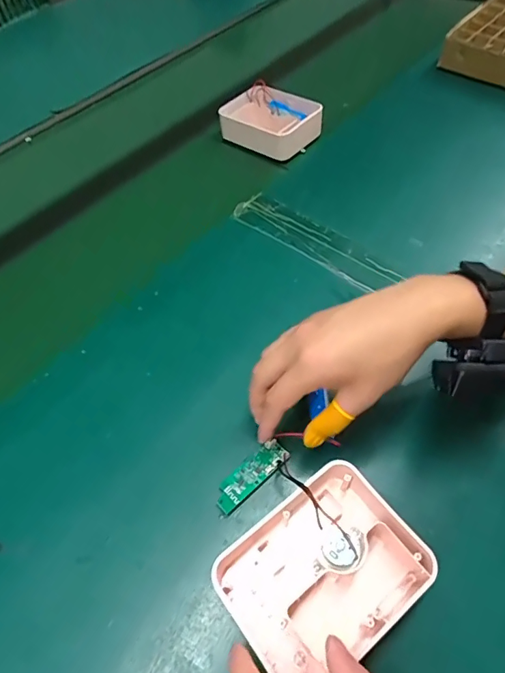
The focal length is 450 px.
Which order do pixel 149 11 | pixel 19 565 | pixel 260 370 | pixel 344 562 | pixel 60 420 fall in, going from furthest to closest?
pixel 149 11, pixel 60 420, pixel 19 565, pixel 260 370, pixel 344 562

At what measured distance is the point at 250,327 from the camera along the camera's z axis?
0.483 meters

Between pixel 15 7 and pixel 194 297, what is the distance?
3.553 ft

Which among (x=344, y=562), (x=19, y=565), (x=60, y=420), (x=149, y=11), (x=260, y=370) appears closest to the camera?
(x=344, y=562)

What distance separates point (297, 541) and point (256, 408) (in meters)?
0.104

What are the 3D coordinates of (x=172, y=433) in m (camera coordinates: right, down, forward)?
(-0.091, 0.109, 0.507)

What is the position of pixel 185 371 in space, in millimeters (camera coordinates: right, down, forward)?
(-76, 40, 507)

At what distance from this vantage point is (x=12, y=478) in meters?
0.454

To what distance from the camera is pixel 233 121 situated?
2.064ft

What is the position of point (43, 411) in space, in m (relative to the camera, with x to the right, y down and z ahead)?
(-0.224, 0.081, 0.482)

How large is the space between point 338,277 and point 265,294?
82 mm

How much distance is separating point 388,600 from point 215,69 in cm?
133.5

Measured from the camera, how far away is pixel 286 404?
32.4cm

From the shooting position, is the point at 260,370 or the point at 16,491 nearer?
the point at 260,370

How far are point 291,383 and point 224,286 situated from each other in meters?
0.206

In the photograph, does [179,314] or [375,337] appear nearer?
[375,337]

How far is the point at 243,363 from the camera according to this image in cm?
49.6

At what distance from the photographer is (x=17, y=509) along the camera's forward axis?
444 mm

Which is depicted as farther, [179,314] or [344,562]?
[179,314]

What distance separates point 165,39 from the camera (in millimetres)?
1185

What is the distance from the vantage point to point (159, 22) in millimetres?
1154

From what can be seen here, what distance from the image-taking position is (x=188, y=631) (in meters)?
0.317

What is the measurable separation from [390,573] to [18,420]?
385mm
